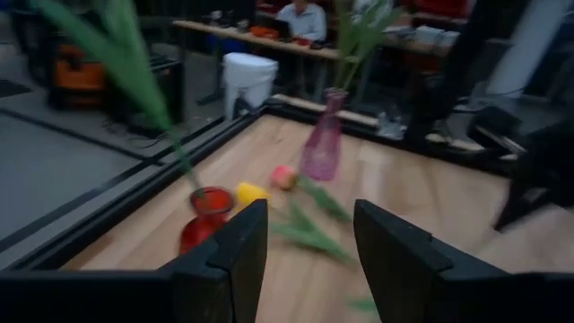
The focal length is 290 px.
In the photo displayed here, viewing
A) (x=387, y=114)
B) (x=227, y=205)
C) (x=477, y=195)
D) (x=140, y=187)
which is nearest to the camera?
(x=227, y=205)

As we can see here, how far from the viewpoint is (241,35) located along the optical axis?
2.760 m

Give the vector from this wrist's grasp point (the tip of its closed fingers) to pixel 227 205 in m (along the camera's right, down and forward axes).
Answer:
(-0.059, 0.013, 0.122)

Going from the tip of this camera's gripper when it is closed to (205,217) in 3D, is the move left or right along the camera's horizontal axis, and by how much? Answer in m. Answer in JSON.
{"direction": "left", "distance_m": 0.074}

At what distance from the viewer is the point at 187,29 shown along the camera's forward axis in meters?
3.138

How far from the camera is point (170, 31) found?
3536mm

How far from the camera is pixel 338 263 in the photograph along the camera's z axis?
0.339 meters

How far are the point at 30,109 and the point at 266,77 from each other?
75.73 inches

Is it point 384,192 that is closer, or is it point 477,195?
point 384,192

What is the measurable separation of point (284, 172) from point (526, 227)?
408mm

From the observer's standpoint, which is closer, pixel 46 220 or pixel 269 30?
pixel 46 220

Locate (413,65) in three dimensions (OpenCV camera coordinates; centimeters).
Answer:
(131.6, -104.3, 303.8)

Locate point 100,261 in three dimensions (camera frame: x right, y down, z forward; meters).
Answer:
(-0.189, 0.098, 0.289)

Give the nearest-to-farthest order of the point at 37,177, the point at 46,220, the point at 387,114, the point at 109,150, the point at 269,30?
1. the point at 387,114
2. the point at 46,220
3. the point at 37,177
4. the point at 109,150
5. the point at 269,30

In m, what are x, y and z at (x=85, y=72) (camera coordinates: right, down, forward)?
(-1.612, -0.729, 2.278)

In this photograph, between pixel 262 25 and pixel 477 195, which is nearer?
pixel 477 195

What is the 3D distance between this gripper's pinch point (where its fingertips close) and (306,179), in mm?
327

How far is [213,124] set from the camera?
267.3 cm

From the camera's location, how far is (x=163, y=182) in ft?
1.331

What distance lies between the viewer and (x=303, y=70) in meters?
2.993

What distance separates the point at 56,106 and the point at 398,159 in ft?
9.397

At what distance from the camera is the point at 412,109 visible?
25.37 inches

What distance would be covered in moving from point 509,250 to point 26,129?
2766 mm

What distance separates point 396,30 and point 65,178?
265.6cm

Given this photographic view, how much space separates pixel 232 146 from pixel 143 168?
1.582 metres

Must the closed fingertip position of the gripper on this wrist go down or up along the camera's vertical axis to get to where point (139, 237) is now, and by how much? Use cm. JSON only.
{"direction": "down", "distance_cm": 6.3}

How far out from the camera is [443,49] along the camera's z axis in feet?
8.103
